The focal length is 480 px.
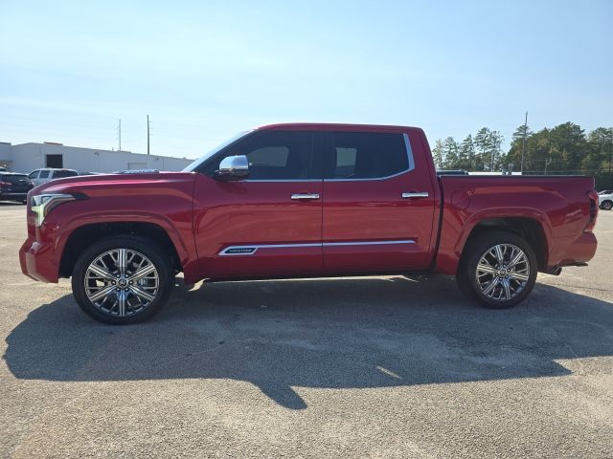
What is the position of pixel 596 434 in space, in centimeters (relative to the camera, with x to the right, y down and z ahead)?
(167, 118, 274)

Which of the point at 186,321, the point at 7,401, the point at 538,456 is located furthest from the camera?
the point at 186,321

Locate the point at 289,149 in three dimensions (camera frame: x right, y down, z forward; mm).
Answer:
(-174, -833, 4949)

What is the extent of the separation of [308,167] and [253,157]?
579mm

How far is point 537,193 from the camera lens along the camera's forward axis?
17.2 feet

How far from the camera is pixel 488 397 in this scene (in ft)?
10.4

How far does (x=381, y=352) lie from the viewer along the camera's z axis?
3.93m

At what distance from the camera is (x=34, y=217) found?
15.0 ft

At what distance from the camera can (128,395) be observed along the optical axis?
315 centimetres

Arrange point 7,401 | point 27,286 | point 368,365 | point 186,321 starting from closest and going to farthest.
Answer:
point 7,401, point 368,365, point 186,321, point 27,286

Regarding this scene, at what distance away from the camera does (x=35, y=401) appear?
3057 mm

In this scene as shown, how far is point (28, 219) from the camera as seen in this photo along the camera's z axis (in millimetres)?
4695

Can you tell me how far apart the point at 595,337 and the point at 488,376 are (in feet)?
5.31

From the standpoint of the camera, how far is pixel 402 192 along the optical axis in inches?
195

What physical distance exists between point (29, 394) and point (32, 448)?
719 millimetres

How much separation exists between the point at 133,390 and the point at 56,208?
2.11 m

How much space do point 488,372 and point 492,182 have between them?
7.76 ft

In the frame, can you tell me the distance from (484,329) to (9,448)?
3884 millimetres

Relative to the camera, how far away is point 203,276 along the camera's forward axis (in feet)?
15.7

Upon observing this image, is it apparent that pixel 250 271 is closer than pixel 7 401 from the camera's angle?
No

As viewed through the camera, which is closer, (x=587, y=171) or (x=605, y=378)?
(x=605, y=378)

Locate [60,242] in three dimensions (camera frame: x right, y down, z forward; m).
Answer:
(-2.30, 0.12, 4.45)

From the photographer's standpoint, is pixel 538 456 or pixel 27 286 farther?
pixel 27 286
